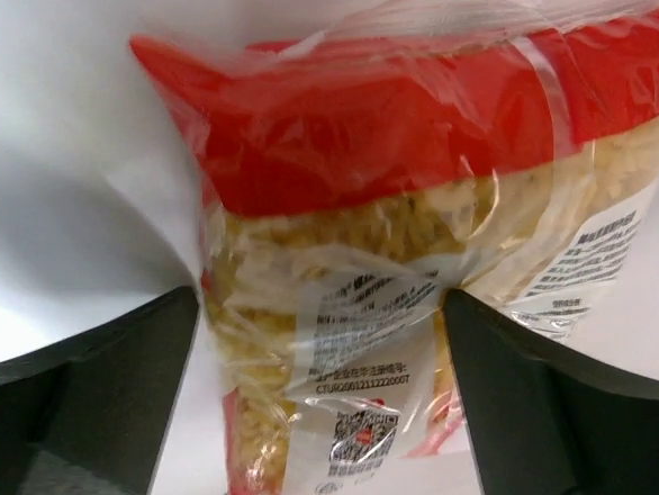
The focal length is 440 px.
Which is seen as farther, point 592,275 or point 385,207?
point 592,275

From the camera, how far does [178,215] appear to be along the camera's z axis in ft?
0.414

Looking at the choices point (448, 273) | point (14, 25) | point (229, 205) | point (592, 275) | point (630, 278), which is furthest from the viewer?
point (630, 278)

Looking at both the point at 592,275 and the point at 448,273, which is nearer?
the point at 448,273

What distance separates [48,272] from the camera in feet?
0.398

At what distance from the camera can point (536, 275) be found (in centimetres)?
14.7

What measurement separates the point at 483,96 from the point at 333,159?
0.043 metres

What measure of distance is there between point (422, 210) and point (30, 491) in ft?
0.314

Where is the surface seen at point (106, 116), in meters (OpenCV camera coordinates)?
(-0.050, -0.029, 0.098)

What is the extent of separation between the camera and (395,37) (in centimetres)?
11.2

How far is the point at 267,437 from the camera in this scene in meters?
0.152

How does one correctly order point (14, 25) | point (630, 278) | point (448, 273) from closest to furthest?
1. point (14, 25)
2. point (448, 273)
3. point (630, 278)

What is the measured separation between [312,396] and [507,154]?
3.70 inches

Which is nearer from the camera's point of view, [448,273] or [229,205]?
[229,205]

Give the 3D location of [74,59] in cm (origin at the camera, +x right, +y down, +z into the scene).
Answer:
(-5.1, -3.7, 8.7)

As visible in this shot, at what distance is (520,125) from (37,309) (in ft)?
0.476

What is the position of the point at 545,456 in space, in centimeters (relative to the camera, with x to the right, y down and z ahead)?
(3.7, 3.6, 7.5)

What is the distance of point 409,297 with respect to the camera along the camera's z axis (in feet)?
0.421

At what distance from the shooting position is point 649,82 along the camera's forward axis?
0.127 metres

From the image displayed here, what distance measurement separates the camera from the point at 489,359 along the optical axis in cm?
10.3

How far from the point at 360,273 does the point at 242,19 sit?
0.066 m

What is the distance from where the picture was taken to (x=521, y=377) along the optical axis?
8.5 cm
